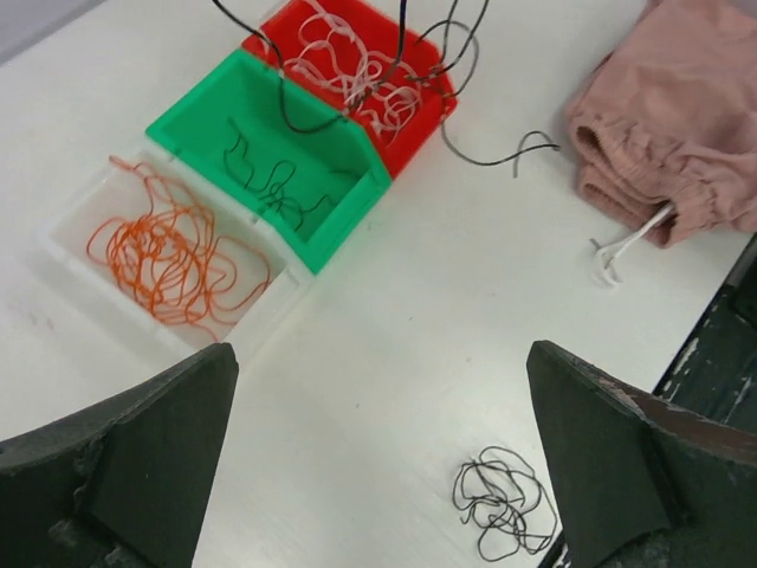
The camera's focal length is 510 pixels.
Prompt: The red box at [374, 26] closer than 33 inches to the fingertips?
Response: yes

